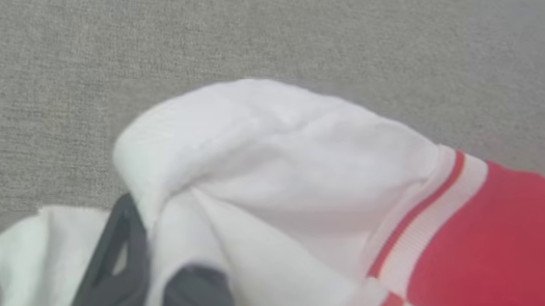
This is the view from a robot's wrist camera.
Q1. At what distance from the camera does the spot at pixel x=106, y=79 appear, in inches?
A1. Close to 7.8 in.

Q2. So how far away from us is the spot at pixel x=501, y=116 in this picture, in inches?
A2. 10.6 in.

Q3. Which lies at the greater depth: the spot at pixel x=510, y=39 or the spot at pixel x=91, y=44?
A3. The spot at pixel x=510, y=39.

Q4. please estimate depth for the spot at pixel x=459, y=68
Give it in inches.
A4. Somewhere near 11.3 in.

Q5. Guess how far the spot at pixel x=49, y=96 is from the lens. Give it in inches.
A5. It's 7.2 in away.

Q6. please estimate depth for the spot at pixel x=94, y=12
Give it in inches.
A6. 8.8 in.

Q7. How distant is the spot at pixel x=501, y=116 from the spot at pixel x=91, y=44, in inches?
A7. They're about 7.7 in apart.

